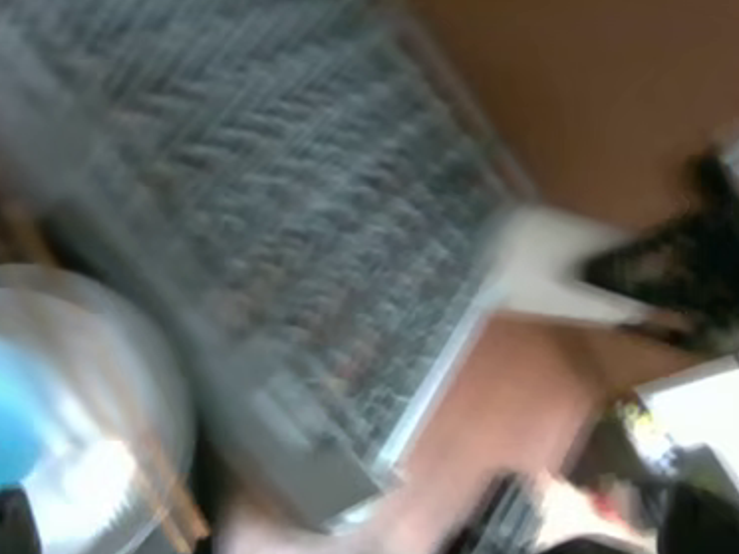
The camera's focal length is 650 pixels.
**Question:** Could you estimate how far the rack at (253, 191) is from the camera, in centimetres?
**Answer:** 58.9 cm

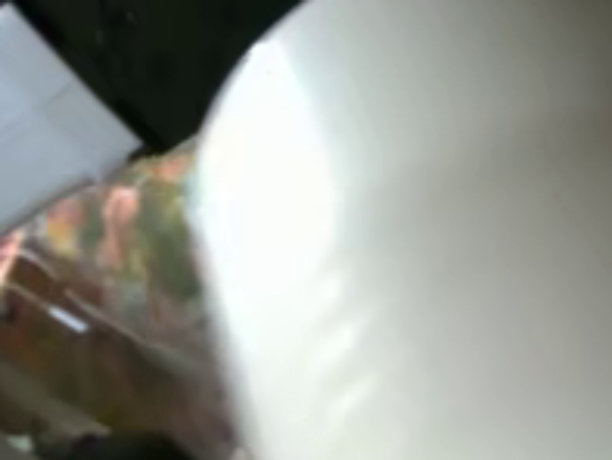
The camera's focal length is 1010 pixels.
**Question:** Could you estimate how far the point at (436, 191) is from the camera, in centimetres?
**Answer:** 9.3 cm

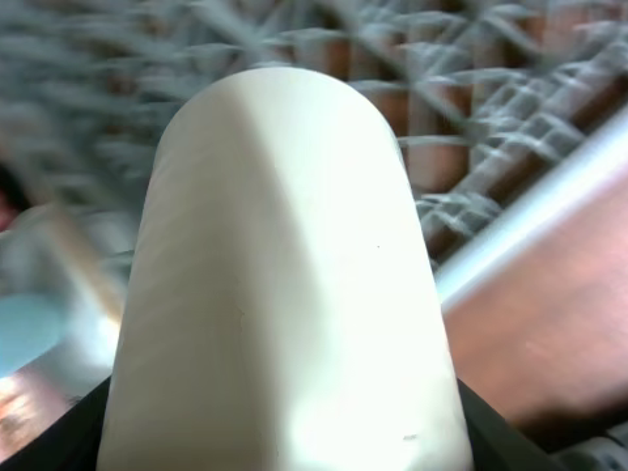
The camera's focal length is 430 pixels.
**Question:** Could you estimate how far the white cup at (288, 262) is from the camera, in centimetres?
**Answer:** 6.7 cm

